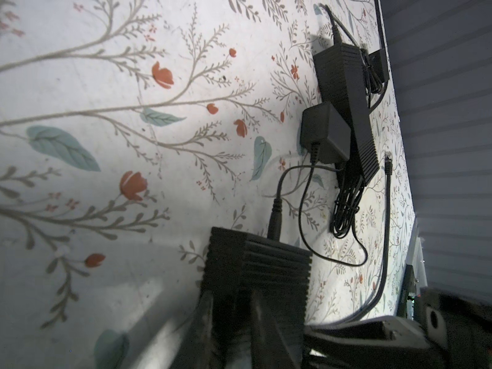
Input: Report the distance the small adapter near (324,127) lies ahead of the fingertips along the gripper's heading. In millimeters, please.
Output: 114
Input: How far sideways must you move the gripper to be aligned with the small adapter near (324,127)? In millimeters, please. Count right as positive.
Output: +81
